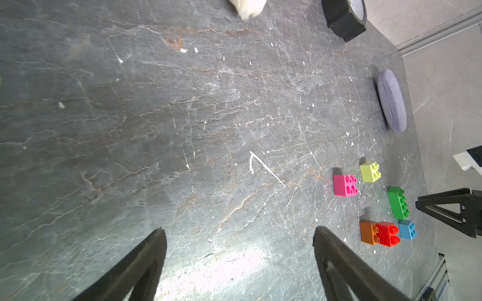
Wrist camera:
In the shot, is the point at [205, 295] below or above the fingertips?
below

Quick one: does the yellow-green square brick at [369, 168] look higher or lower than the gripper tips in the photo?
higher

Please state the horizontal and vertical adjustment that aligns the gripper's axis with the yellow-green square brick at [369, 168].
right: 25.4 cm, down: 10.3 cm

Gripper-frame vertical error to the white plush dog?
up: 12.9 cm

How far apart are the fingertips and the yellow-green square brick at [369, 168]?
about 34.8 cm

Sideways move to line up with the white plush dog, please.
right: 0.5 cm

